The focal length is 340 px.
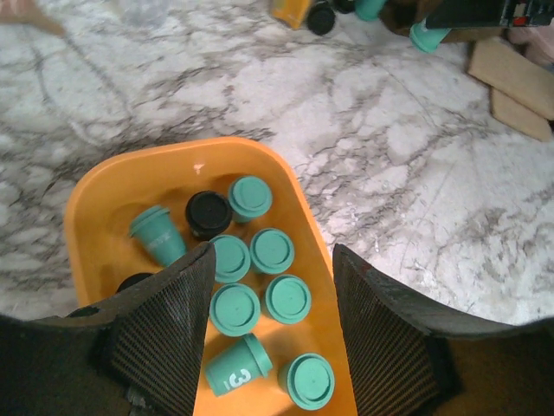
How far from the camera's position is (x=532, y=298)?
381 millimetres

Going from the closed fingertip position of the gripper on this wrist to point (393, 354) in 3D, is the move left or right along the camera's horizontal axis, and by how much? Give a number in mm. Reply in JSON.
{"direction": "right", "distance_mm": 30}

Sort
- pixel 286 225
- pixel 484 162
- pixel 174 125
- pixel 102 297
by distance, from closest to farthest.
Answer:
pixel 102 297 → pixel 286 225 → pixel 174 125 → pixel 484 162

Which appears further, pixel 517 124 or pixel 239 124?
pixel 517 124

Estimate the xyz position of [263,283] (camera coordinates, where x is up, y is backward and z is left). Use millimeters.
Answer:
(-63, -286, 11)

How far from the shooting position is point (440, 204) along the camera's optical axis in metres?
0.394

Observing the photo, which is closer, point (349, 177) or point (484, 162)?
point (349, 177)

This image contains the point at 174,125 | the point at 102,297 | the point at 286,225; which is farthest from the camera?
the point at 174,125

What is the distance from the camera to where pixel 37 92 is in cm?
29.9

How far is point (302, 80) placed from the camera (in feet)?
1.317

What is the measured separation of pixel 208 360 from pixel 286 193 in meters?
0.141

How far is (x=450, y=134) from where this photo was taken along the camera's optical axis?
445mm

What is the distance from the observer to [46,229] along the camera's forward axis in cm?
26.0

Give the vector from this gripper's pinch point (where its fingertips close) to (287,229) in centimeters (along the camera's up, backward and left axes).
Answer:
(0.2, -12.9, -1.5)

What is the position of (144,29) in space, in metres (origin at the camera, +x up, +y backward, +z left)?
(0.193, -0.360, 0.142)

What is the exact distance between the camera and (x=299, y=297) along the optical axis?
254 mm

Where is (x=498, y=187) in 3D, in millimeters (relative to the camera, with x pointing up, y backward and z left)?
(28, -434, -286)

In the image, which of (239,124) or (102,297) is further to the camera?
(239,124)

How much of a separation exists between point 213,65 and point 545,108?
0.491 m

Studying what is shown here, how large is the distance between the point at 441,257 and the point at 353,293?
30.1 centimetres

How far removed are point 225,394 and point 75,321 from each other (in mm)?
218

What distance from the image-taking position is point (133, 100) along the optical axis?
1.066ft

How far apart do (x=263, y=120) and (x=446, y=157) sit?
23.9cm

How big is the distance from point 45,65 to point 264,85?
0.213 meters

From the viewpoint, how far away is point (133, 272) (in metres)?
0.263

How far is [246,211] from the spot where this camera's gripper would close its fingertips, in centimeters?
12.4

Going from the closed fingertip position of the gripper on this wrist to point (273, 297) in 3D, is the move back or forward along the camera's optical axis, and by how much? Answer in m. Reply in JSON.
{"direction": "forward", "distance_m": 0.098}
